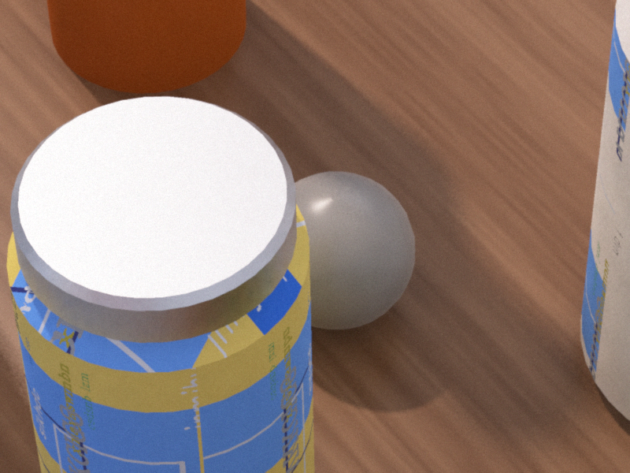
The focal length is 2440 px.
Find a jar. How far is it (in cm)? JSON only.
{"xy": [163, 294], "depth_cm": 52.2}
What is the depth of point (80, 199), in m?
0.540
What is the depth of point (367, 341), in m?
0.668
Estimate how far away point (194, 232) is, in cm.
53.4
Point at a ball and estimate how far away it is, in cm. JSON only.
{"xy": [353, 248], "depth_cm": 64.0}
